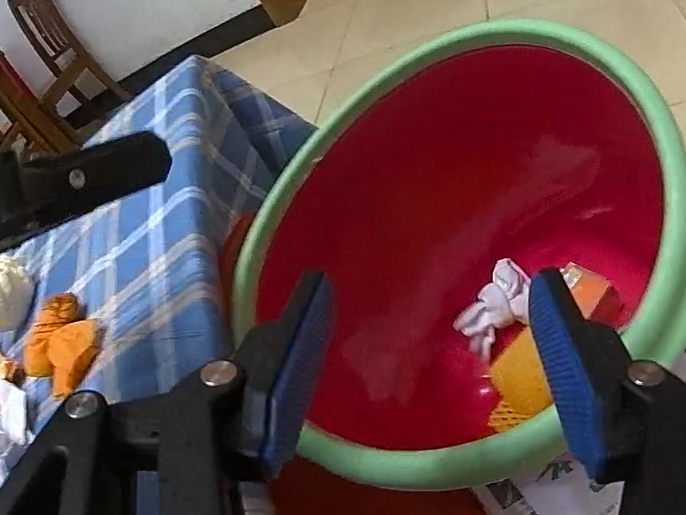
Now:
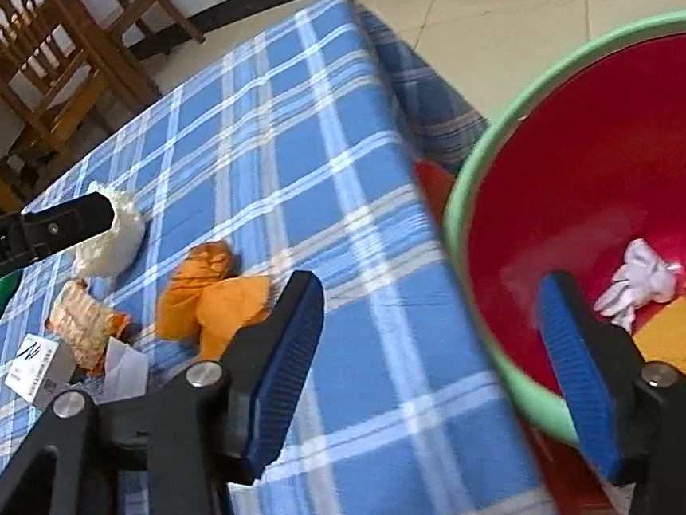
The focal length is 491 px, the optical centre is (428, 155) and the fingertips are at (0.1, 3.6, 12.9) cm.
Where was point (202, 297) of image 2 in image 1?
[50, 339]
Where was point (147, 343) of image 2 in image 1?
[29, 383]
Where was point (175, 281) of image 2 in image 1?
[35, 328]
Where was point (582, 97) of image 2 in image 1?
[384, 128]
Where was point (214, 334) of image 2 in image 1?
[61, 368]
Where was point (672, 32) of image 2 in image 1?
[464, 49]
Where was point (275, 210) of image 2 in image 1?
[111, 264]
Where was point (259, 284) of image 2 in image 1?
[89, 326]
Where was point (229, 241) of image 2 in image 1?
[79, 293]
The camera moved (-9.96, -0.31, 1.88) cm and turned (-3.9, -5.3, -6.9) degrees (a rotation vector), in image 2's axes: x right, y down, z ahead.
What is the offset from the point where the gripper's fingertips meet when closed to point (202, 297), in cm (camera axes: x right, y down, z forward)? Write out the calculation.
In image 1: (50, 339)
Lens distortion: too large to triangulate
Estimated depth ≈ 21.6 cm
Right of the camera ≈ -11.1 cm
Down from the camera ≈ 6.9 cm
Offset = (right, down, depth) - fingertips = (-11.1, 6.9, 21.6) - (0.1, 3.6, 12.9) = (-11.2, 3.3, 8.7) cm
Between the fingers? no
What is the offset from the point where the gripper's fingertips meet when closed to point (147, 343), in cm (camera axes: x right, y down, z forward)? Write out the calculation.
In image 1: (29, 383)
Lens distortion: too large to triangulate
Estimated depth ≈ 23.9 cm
Right of the camera ≈ -16.6 cm
Down from the camera ≈ 11.1 cm
Offset = (right, down, depth) - fingertips = (-16.6, 11.1, 23.9) - (0.1, 3.6, 12.9) = (-16.7, 7.5, 11.0) cm
Between the fingers? no
